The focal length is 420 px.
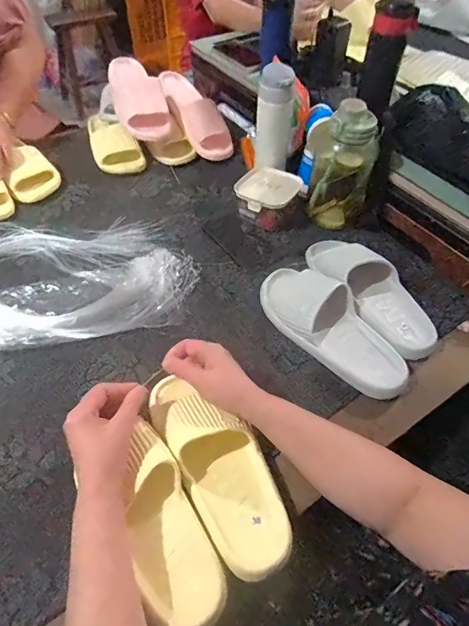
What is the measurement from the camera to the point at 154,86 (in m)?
0.914

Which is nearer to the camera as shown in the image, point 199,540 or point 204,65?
point 199,540

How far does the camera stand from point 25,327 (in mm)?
633

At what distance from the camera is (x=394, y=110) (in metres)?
0.786

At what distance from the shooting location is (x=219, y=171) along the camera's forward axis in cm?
92.1

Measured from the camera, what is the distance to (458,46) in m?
1.118

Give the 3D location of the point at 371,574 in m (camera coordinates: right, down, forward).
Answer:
(0.155, 0.296, 0.474)

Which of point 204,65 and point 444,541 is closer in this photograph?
point 444,541

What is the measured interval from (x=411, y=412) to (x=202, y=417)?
0.284 m

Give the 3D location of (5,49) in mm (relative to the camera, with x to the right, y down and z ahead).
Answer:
(-496, -570, 906)

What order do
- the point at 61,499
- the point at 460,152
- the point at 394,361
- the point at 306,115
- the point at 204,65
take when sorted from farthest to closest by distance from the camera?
1. the point at 204,65
2. the point at 306,115
3. the point at 460,152
4. the point at 394,361
5. the point at 61,499

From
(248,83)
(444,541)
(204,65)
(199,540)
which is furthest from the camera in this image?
(204,65)

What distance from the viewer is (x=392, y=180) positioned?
0.750m

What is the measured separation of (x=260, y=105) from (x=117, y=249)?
1.194 ft

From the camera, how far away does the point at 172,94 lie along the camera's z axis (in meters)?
0.971

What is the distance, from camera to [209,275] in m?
0.711

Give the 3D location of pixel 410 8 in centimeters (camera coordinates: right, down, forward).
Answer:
(29.8, -51.7, 71.0)

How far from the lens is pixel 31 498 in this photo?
0.493 metres

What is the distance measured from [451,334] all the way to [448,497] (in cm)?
29.9

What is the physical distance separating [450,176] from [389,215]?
0.114m

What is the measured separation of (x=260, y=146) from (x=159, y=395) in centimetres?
53.2

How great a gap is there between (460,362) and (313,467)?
30.3cm

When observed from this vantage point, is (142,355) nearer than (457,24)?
Yes
